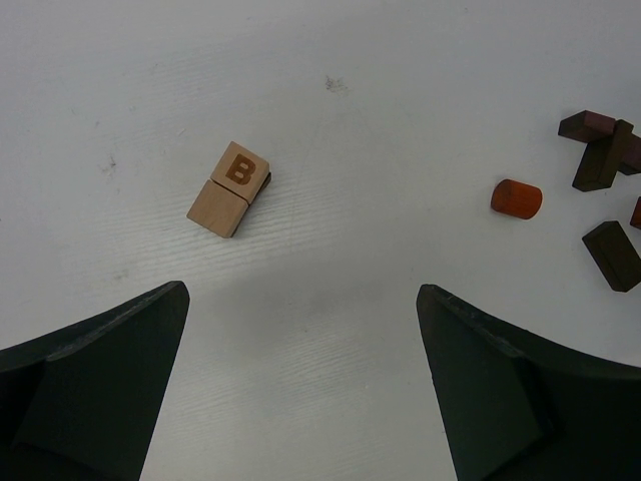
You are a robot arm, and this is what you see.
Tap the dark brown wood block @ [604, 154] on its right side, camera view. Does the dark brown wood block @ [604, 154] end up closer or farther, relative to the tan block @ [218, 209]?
Closer.
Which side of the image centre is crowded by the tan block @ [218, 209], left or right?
Left.
